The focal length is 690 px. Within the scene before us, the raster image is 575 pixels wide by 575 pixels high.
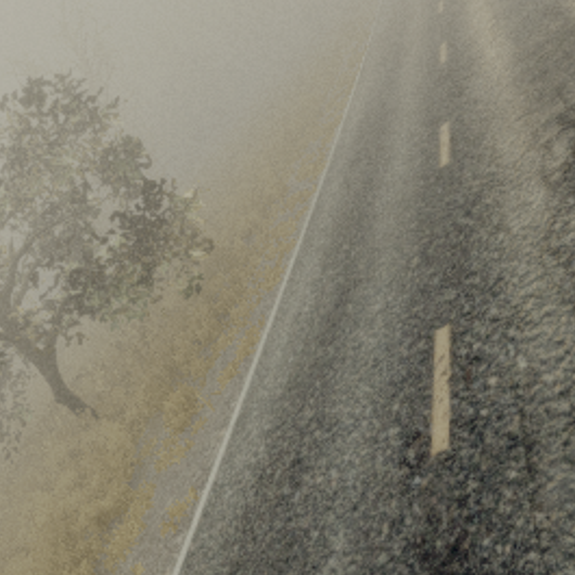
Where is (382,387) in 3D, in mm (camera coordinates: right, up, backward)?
(878, -917, -7492)

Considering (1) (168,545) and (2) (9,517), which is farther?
(2) (9,517)

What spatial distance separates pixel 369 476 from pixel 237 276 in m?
9.76

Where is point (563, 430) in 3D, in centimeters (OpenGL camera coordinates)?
(179, -89, -537)

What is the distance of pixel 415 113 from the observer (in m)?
14.2

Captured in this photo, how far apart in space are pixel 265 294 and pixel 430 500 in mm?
8290

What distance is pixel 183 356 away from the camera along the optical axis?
45.7 feet

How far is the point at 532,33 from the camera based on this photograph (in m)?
12.4

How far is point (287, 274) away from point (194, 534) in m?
5.66

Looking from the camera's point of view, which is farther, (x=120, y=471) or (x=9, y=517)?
(x=9, y=517)

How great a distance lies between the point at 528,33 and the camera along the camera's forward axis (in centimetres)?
1261

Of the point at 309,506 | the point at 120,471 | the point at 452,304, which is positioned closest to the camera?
the point at 309,506

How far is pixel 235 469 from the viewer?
880 cm

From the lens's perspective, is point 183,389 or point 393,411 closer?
point 393,411

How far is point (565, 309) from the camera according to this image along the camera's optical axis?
20.6 ft

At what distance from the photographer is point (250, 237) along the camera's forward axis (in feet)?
61.1

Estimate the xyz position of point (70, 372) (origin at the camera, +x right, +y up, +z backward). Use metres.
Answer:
(-7.26, -2.74, -23.03)

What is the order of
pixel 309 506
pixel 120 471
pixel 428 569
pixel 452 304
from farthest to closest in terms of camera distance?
pixel 120 471 → pixel 452 304 → pixel 309 506 → pixel 428 569

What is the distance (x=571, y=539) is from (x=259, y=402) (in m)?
5.38

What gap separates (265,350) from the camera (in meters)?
11.0

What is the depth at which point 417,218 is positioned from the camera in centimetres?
1005

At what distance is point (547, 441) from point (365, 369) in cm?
279

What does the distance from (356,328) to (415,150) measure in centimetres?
468
